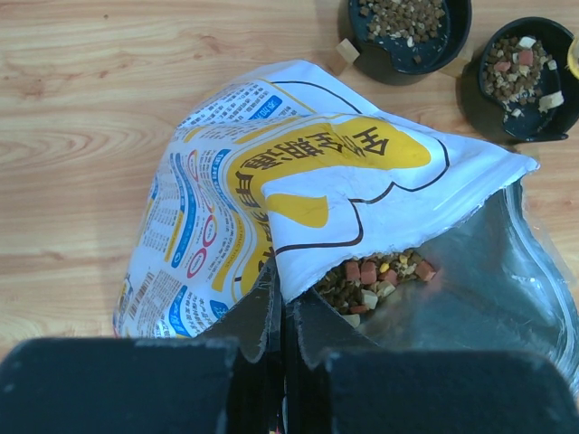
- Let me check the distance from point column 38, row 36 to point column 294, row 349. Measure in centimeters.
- It's about 45.2 centimeters.
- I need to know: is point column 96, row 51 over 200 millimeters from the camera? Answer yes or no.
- yes
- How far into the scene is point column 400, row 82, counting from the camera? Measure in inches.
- Around 16.4 inches.
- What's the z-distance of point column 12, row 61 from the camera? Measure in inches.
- It's 15.1 inches away.
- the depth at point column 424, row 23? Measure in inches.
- 16.0 inches.
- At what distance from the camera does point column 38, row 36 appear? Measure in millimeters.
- Roughly 386 millimeters from the viewpoint.
